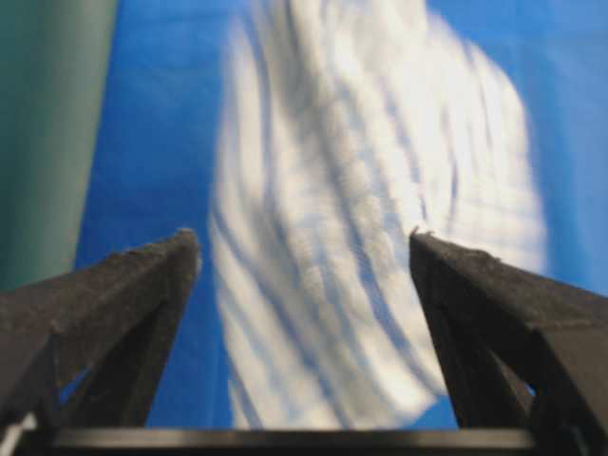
From where the picture was taken, pixel (x=456, y=333) is about 13.7 centimeters away.
From the lens, pixel (x=92, y=414) is about 12.4 centimeters away.
Of pixel (x=433, y=376) and pixel (x=175, y=24), the lower depth value goes to pixel (x=433, y=376).
Pixel (x=465, y=226) has a depth from the camera of 54.8 centimeters.
The distance from the camera to pixel (x=497, y=97) is 60.2 centimeters.
